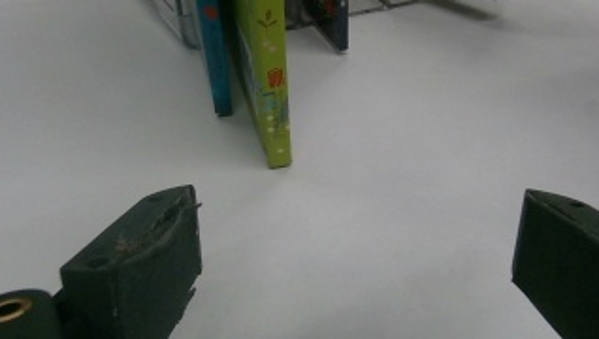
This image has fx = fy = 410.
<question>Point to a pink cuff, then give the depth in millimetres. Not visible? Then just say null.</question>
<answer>null</answer>
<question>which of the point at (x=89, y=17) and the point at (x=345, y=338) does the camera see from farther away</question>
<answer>It would be the point at (x=89, y=17).</answer>
